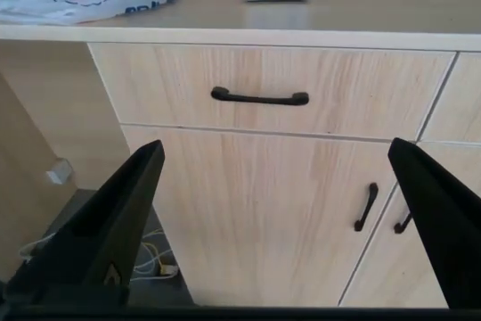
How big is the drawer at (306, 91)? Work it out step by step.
Actual span ≈ 44.7 cm
Edges: (105, 85), (434, 96)
Apparent span = √((434 − 105)² + (96 − 85)²) = 329 px
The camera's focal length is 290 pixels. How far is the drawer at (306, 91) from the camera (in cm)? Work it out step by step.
Depth = focal length × actual span / apparent span = 290 × 44.7 / 329 = 39.4 cm
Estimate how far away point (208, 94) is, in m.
0.403
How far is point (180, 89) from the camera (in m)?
0.401
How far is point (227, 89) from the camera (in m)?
0.393
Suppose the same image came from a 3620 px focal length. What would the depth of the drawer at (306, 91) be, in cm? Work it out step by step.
Depth = focal length × actual span / apparent span = 3620 × 44.7 / 329 = 491.8 cm
